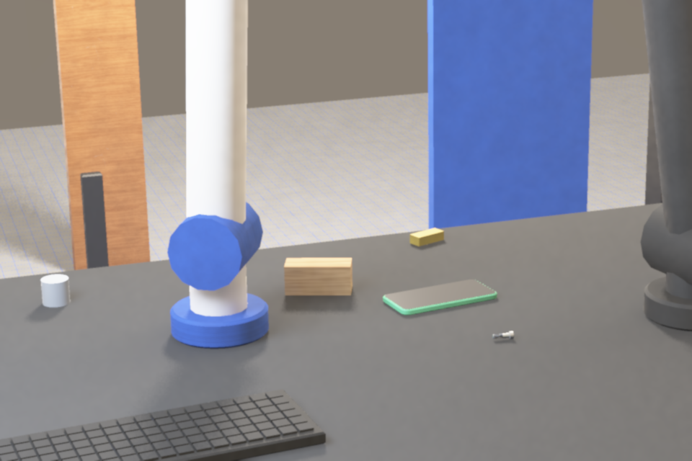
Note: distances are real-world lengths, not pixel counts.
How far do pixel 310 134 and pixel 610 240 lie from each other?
394.0 centimetres

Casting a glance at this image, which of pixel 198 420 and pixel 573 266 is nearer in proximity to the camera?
pixel 198 420

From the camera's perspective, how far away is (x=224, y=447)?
1583 mm

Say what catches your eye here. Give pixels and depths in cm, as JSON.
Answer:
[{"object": "keyboard", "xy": [179, 433], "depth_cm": 161.0}, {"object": "block", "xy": [427, 237], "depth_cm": 227.4}]

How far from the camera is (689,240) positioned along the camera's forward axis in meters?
1.886

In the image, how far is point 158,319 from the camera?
6.535 feet

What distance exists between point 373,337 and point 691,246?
1.350ft

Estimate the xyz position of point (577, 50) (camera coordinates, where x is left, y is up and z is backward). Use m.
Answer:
(-0.525, 0.407, -3.441)

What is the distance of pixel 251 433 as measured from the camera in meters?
1.607

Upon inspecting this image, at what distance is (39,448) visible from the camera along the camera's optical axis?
5.193ft

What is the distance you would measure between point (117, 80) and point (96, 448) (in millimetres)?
2918

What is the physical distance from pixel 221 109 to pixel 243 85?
0.041 metres

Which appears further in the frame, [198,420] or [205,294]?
[205,294]

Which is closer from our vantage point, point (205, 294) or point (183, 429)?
point (183, 429)

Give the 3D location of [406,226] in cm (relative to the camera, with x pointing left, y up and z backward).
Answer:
(-19.7, 1.3, -492.0)

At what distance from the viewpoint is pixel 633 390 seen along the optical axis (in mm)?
1738

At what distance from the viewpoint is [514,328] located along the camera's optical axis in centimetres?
193.4

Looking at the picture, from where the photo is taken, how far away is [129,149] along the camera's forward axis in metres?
4.461
